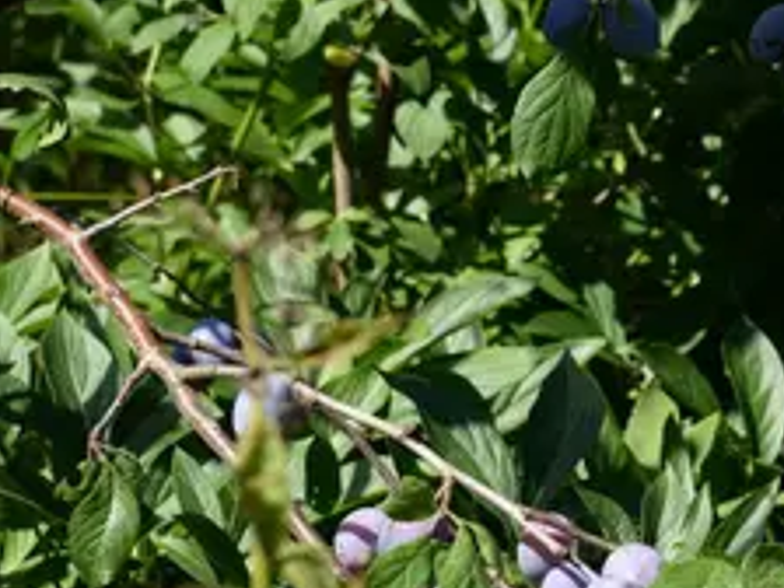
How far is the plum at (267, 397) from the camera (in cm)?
203.0
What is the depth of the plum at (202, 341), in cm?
228.0
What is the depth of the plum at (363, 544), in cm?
210.3
